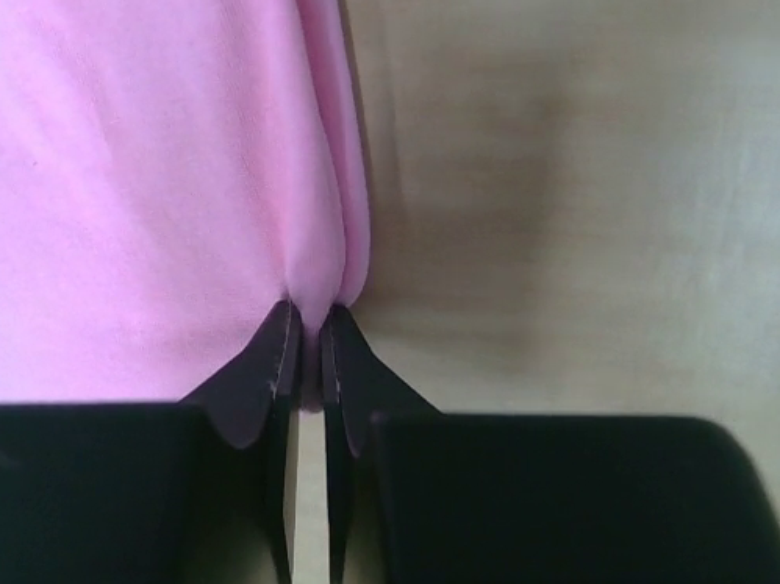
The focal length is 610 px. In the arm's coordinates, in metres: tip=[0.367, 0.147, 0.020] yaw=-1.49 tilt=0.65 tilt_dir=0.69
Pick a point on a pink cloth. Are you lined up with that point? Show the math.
Pink cloth: pixel (93, 156)
Spot straight below the gripper: (311, 319)
Gap right in the picture ≈ -0.055 m
Gap up in the picture ≈ 0.037 m
Picture right, in the arm's axes = (cos(yaw), sin(yaw)) = (cos(-1.49), sin(-1.49)) = (0.081, -0.997)
Picture up, in the arm's axes = (-sin(yaw), cos(yaw)) = (0.997, 0.081)
Move = gap right · picture right + gap up · picture up = -0.055 · (0.081, -0.997) + 0.037 · (0.997, 0.081) = (0.032, 0.058) m
Goal = tip + move = (0.367, 0.147) + (0.032, 0.058) = (0.399, 0.205) m
Length of the move = √(0.032² + 0.058²) = 0.066 m
Lined up (within 0.02 m)? 0.066 ≥ 0.02, so no
